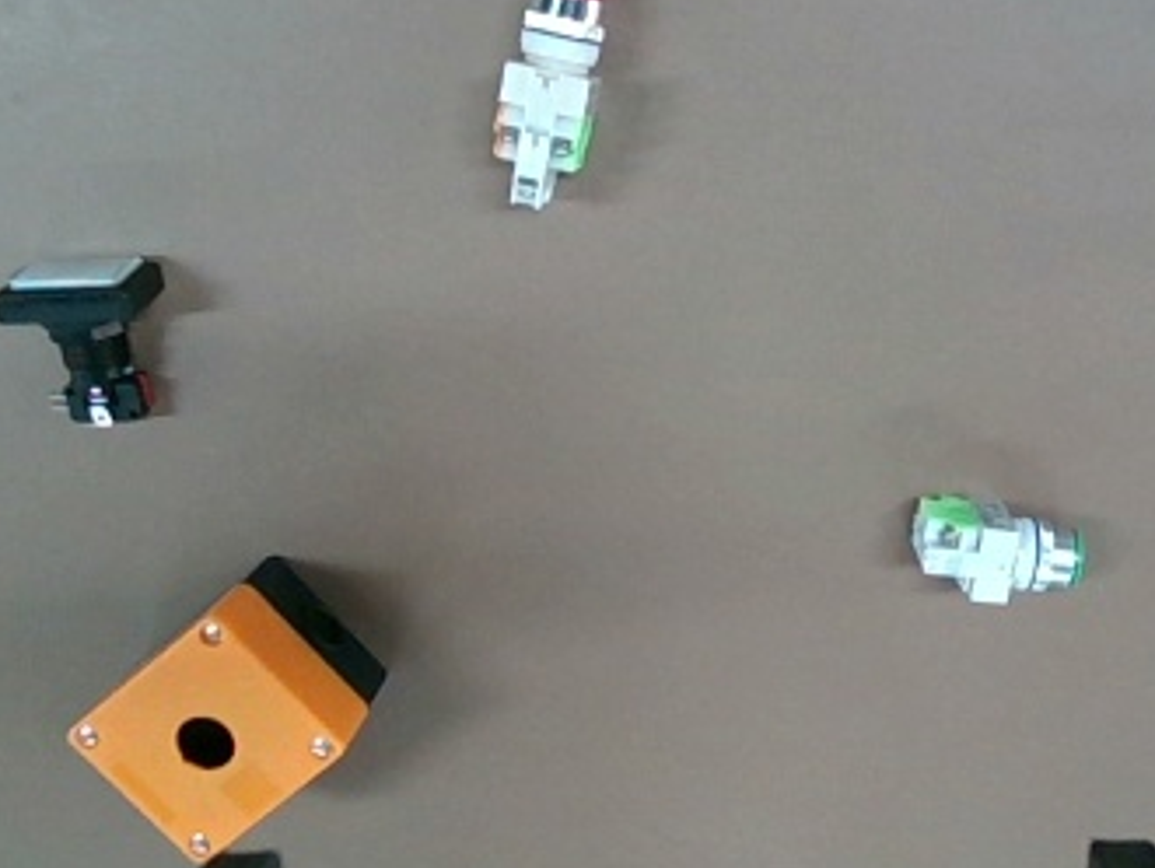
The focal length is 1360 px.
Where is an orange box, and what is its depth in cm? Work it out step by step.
Position in the image: (253, 701)
Endpoints: (173, 644), (298, 790)
Apparent span = √((298 - 173)² + (790 - 644)²) = 192 px
True span ≈ 7.0 cm
Distance = focal length · true span / apparent span = 1360 · 7.0 / 192 = 49.6 cm
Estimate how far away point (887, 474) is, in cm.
53.9
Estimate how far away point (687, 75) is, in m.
0.502
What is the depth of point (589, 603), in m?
0.551
